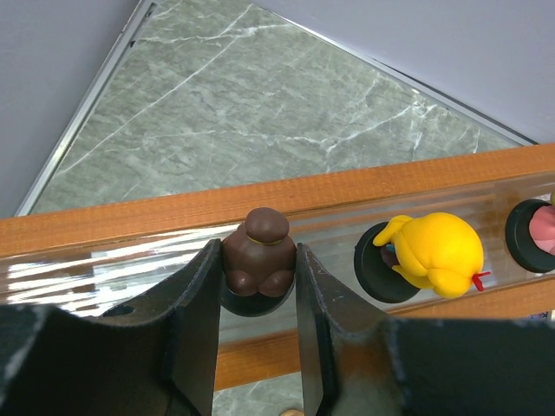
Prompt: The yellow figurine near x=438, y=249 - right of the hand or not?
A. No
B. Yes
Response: B

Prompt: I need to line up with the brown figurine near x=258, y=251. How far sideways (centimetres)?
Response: Left by 0.1 cm.

